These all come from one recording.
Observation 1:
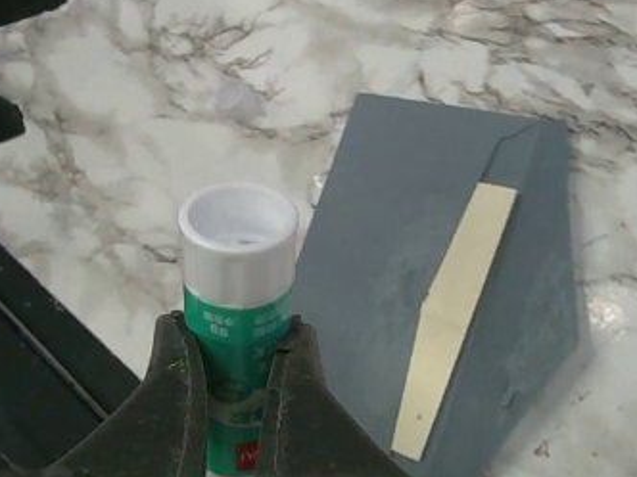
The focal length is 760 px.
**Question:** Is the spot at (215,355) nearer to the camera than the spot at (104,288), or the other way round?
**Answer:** The spot at (215,355)

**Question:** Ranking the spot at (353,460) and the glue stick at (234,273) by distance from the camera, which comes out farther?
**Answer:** The glue stick at (234,273)

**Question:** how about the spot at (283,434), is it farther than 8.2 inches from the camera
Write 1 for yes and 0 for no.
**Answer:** 0

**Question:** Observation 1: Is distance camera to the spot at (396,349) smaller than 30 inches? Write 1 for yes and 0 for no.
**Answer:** 1

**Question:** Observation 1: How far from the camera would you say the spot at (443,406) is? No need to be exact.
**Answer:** 15 inches

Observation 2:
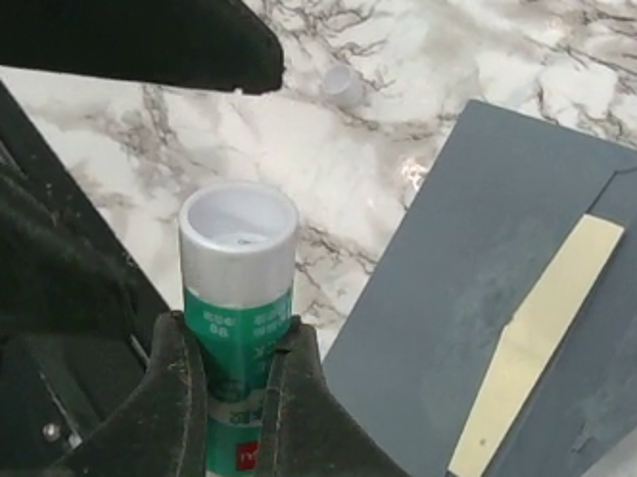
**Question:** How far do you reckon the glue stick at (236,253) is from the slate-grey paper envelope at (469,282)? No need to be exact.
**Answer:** 12 inches

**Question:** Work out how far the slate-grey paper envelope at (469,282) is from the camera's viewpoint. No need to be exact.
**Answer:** 16 inches

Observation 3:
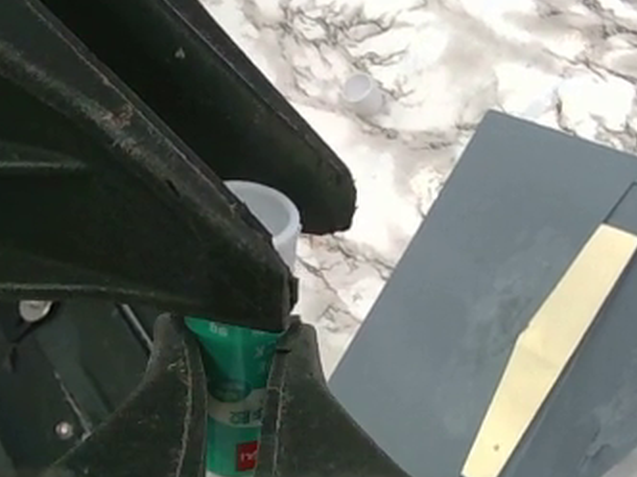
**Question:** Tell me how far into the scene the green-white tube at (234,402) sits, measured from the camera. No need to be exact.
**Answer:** 4 inches

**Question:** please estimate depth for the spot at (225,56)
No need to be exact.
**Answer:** 5 inches

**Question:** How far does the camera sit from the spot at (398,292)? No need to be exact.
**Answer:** 17 inches

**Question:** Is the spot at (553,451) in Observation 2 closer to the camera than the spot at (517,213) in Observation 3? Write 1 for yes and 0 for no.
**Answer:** 1

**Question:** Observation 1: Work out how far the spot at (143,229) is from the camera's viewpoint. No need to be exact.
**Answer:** 19 inches

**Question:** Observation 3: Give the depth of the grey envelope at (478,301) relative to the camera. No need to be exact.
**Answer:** 16 inches

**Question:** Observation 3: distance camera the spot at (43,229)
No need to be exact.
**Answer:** 5 inches

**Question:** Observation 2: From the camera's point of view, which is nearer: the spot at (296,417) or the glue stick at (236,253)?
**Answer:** The spot at (296,417)

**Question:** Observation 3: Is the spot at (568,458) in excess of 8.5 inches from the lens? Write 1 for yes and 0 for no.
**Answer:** 1

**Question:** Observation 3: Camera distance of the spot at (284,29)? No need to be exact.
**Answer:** 21 inches

